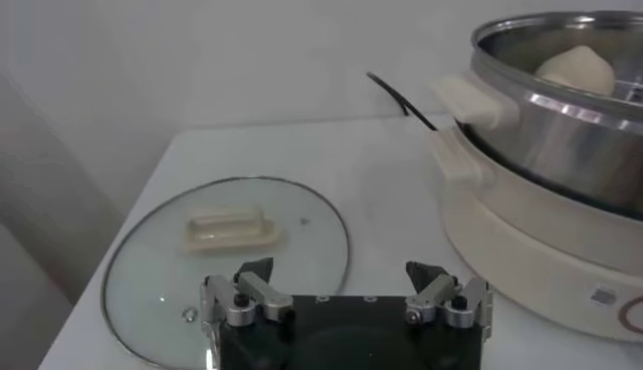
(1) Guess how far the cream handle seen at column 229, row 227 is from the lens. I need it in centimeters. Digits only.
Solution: 37.7
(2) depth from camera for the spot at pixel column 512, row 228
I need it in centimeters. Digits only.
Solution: 31.2
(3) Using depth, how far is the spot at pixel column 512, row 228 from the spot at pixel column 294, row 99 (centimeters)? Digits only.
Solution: 44.7
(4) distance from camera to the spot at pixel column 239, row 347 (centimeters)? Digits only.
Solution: 13.2
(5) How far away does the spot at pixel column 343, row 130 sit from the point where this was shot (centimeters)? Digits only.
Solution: 64.0
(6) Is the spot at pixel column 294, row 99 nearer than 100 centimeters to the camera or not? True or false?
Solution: True
